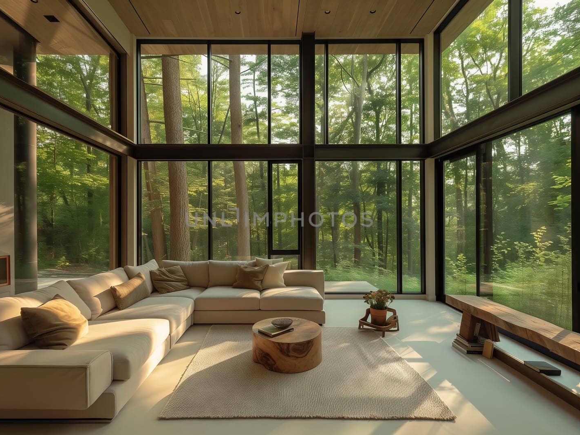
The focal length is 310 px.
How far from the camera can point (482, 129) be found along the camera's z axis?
4110mm

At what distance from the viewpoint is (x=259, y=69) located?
221 inches

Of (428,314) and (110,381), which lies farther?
(428,314)

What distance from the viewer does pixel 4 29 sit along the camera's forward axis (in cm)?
287

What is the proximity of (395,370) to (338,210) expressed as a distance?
315 cm

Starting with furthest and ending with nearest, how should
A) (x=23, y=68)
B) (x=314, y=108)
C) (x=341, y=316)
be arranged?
1. (x=314, y=108)
2. (x=341, y=316)
3. (x=23, y=68)

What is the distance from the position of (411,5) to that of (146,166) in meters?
5.04

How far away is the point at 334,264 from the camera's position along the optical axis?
18.6 ft

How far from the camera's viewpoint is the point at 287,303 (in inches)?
162

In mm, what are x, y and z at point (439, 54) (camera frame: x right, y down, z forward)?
(2619, -2876, 5527)

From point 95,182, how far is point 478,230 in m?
5.61

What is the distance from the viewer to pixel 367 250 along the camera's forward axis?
5646 mm

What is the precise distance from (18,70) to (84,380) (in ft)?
10.3

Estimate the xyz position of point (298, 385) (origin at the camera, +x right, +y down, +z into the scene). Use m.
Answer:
(0.07, 1.42, 2.61)

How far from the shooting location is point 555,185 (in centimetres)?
333

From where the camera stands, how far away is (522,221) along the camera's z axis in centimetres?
375

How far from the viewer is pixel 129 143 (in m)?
5.19

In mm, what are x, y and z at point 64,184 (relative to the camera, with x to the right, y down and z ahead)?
(-2786, -407, 3678)

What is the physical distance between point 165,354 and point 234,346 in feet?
2.39

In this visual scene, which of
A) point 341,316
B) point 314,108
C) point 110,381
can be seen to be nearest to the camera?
point 110,381

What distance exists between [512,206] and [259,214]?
3695mm

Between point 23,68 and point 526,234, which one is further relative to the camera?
point 526,234

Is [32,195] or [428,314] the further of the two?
[428,314]
